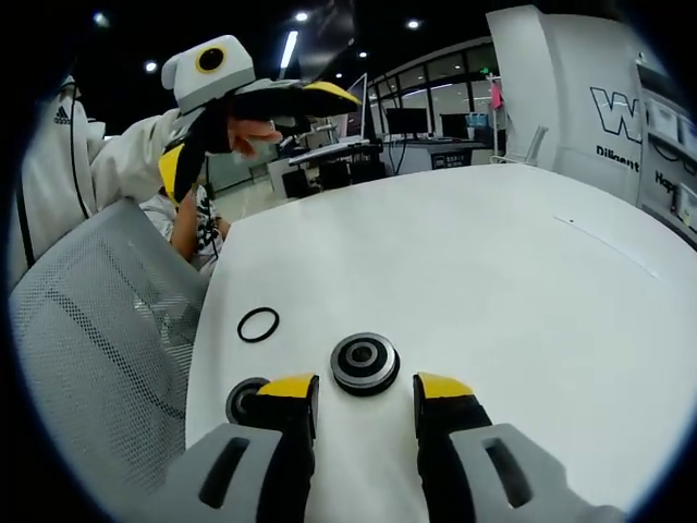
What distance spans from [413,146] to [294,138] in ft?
7.768

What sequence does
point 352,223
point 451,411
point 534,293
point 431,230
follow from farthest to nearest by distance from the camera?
point 352,223 → point 431,230 → point 534,293 → point 451,411

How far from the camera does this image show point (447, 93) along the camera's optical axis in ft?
9.494

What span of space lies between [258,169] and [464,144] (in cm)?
452.1

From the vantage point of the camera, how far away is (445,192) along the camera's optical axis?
45.7cm

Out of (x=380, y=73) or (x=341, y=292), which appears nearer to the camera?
(x=341, y=292)

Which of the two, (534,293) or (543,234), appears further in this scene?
(543,234)

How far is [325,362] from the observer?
0.157 m

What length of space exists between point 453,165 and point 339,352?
2313 millimetres

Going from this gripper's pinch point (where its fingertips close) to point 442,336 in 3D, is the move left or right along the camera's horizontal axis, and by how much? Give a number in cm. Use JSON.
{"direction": "right", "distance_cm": 5.9}

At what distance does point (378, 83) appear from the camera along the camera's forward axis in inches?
154.96

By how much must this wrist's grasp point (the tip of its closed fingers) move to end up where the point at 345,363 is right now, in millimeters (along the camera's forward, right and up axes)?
(8, -12, 3)

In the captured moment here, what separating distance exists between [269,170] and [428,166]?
113.24 inches

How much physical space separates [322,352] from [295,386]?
73mm

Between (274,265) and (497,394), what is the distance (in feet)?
0.931

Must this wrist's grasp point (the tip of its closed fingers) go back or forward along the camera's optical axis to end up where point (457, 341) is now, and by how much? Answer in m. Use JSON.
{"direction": "forward", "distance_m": 0.027}

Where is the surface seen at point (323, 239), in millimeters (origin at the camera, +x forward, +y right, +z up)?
(338, -51, 42)

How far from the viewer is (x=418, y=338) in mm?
163

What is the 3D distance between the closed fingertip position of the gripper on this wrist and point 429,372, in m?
0.045

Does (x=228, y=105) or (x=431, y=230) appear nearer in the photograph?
(x=228, y=105)

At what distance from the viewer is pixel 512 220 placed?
0.306 meters

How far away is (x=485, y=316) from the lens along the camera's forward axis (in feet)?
0.546

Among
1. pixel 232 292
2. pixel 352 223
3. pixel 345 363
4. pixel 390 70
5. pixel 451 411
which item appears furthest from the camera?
pixel 390 70

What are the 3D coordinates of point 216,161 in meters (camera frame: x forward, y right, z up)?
(4.171, -3.290, 2.441)

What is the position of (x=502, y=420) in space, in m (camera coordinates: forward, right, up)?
(0.094, 0.085, -0.090)

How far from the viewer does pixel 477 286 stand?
19.9 cm

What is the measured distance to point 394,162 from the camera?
2.207 metres
